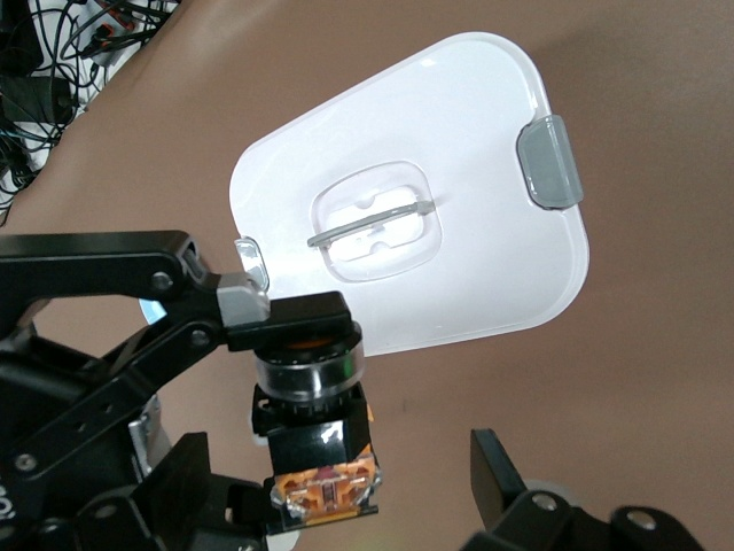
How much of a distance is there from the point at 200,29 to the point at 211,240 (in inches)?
12.47

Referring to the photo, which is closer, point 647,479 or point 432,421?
point 647,479

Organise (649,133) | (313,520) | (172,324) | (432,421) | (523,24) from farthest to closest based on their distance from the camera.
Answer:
(432,421) > (523,24) > (649,133) > (313,520) > (172,324)

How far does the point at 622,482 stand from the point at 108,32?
985 mm

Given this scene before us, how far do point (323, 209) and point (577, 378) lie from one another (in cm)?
33.6

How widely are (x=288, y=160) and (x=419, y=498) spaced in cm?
49.7

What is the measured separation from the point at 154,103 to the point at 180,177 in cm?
12.9

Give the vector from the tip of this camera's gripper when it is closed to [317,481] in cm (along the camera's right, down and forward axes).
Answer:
(-1.1, 2.7, 2.3)

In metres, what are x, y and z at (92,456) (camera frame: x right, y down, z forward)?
(-0.111, 0.072, 0.176)

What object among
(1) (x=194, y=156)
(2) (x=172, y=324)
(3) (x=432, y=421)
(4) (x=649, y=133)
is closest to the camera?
(2) (x=172, y=324)

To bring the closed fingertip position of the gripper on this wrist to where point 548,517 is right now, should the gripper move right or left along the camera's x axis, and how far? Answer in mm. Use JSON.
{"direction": "right", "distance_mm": 51}

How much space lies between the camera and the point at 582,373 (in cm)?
49.1

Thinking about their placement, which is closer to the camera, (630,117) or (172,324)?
(172,324)

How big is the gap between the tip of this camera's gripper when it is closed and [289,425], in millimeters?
29

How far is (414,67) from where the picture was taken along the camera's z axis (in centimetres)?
35.5

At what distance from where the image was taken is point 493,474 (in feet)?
0.40

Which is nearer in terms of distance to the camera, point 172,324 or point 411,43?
point 172,324

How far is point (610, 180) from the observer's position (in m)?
0.44

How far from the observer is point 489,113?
336 millimetres

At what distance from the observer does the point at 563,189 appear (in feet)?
1.05

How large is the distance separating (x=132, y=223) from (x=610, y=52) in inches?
31.32

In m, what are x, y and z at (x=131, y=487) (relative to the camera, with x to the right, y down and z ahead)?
(-0.097, 0.086, 0.179)

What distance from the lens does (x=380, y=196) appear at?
0.40 meters

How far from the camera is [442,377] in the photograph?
57.5cm

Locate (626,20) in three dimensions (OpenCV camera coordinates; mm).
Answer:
(239, -239, 409)

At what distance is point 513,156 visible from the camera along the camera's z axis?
1.098ft

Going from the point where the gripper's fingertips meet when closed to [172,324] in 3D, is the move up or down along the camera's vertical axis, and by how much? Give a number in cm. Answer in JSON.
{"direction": "up", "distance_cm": 4.1}
